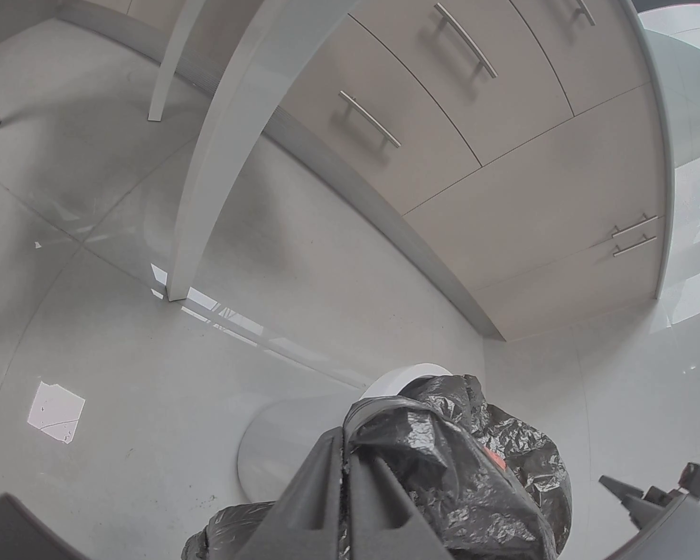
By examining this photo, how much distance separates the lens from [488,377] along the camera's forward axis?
36.84 inches

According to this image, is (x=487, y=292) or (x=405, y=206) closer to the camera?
(x=405, y=206)

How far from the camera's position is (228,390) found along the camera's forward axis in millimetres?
296

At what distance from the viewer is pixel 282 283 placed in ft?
1.42

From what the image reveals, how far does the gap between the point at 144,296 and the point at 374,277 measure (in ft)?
1.64

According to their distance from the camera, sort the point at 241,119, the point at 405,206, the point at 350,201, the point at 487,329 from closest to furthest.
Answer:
1. the point at 241,119
2. the point at 405,206
3. the point at 350,201
4. the point at 487,329

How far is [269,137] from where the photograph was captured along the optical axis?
0.56 meters

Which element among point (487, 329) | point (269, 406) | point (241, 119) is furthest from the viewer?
point (487, 329)

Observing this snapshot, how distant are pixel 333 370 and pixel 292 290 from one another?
168 mm

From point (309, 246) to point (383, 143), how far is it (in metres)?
0.27

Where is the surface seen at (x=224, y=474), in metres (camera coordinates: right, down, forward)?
(-0.166, 0.254, 0.239)

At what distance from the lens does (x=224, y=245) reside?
1.246 feet

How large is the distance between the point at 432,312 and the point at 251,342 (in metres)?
0.61

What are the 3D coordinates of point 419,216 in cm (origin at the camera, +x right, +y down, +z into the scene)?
(17.6, -16.1, 60.7)

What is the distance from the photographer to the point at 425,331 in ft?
2.35

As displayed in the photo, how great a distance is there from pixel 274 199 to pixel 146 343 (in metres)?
0.36

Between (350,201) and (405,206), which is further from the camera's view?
(350,201)

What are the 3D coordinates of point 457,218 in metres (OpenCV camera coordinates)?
(0.267, -0.157, 0.586)

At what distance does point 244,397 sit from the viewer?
1.005 ft

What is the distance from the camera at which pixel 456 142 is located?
448 millimetres

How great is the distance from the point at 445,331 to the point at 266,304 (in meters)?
0.64

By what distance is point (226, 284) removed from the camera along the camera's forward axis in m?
0.36

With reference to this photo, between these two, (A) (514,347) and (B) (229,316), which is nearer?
(B) (229,316)
